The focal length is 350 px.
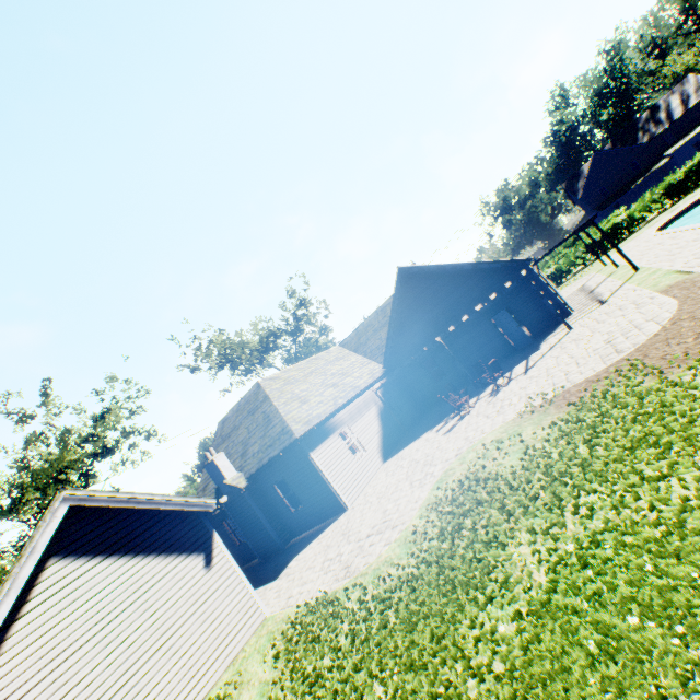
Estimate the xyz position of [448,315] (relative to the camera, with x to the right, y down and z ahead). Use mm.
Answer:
(5736, -1996, 20281)

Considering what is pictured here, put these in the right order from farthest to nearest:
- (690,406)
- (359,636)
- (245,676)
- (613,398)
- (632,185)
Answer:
1. (632,185)
2. (245,676)
3. (613,398)
4. (359,636)
5. (690,406)

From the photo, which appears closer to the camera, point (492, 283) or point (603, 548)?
point (603, 548)

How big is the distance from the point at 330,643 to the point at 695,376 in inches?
313

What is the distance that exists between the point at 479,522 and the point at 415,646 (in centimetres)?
248

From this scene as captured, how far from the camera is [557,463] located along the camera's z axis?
6.44 m

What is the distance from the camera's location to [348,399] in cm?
1769

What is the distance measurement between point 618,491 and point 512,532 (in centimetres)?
166

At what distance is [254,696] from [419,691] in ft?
14.3

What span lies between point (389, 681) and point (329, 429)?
11.4 m

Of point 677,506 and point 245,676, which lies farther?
point 245,676

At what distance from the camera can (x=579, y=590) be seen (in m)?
3.95

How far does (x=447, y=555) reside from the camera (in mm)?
6246

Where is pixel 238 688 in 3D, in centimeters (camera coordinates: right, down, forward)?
(-232, 706, 730)

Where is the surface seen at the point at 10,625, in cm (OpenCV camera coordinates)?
(-658, 533, 678)

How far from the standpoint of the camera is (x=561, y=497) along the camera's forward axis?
218 inches

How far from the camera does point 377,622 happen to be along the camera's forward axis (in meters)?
6.01

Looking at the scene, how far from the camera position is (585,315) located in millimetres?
15273

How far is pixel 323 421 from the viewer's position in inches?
600

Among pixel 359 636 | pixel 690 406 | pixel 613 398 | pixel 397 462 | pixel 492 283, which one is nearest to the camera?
pixel 690 406

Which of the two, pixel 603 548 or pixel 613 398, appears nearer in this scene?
pixel 603 548

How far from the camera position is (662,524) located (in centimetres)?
396

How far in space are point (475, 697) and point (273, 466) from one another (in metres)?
12.7
